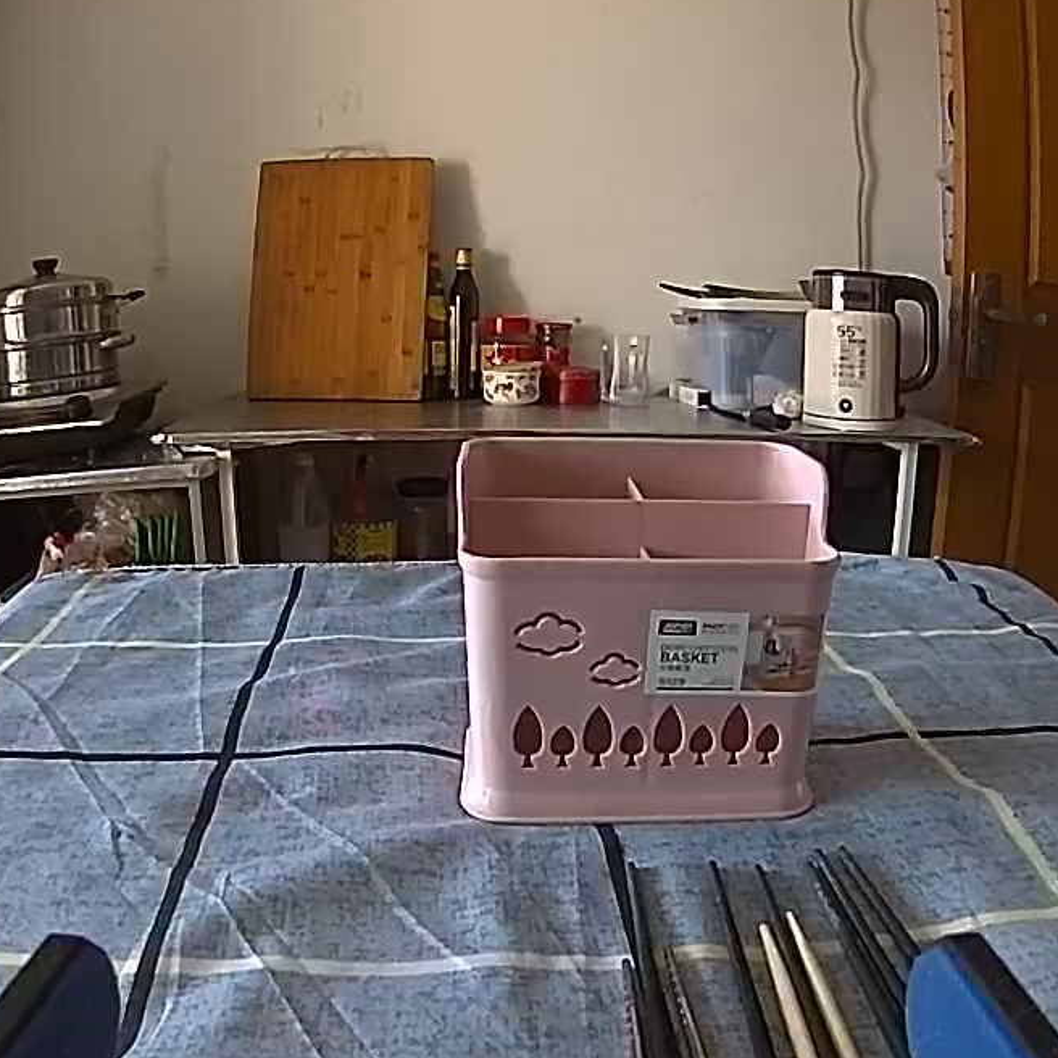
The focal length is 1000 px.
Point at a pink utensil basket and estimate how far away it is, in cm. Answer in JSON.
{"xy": [634, 713], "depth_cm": 38.3}
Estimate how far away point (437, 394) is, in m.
1.667
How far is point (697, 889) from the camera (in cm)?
34.2
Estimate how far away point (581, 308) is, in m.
1.685
